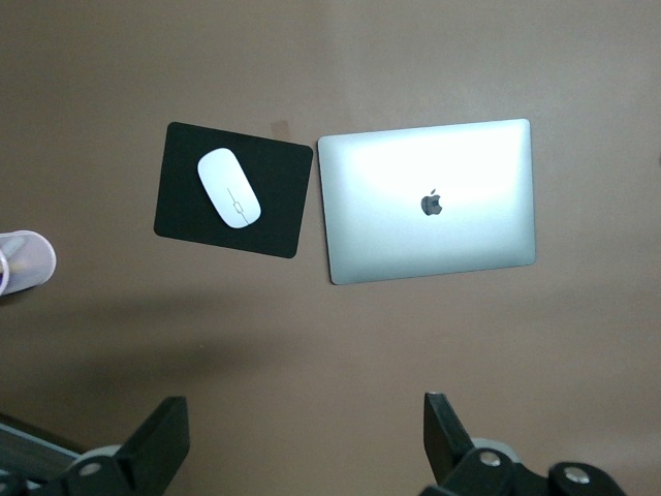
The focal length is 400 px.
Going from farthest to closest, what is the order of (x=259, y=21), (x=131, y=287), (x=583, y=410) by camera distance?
(x=583, y=410)
(x=131, y=287)
(x=259, y=21)

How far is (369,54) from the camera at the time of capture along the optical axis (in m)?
0.554

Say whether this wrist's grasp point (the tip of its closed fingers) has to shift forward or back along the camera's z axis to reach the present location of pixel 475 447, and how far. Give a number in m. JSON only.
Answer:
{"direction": "back", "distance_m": 0.051}

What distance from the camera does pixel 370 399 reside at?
61.1 cm

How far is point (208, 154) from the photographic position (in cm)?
55.0

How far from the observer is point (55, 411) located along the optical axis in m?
0.598

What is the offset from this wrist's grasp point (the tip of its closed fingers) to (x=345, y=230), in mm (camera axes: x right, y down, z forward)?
(27, -93, 411)

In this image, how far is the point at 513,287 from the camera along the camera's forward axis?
1.963 feet

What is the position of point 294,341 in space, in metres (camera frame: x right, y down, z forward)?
(-0.058, 0.133, 0.597)

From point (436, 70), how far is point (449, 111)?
0.192ft

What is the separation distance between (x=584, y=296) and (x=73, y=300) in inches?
29.94

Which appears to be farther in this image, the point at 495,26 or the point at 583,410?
the point at 583,410

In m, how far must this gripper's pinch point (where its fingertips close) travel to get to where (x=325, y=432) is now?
0.499

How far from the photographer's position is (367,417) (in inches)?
24.19

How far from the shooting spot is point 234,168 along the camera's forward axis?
1.798 feet

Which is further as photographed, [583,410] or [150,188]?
[583,410]

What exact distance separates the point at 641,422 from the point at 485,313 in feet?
1.030

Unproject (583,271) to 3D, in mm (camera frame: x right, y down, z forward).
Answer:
(376, 28, 599)

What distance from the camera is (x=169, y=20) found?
54.1 cm

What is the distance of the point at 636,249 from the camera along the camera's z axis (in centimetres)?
59.8

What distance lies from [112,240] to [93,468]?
540 millimetres

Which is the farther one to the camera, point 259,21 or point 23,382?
point 23,382

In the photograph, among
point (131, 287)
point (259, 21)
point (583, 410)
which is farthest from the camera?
point (583, 410)

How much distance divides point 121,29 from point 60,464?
2.020 ft

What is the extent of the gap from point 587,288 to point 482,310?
0.163 meters

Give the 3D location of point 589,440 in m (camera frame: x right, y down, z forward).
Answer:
(0.406, 0.299, 0.630)

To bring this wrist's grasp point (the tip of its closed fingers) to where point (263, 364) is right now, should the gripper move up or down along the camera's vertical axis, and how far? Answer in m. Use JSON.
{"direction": "down", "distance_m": 0.105}
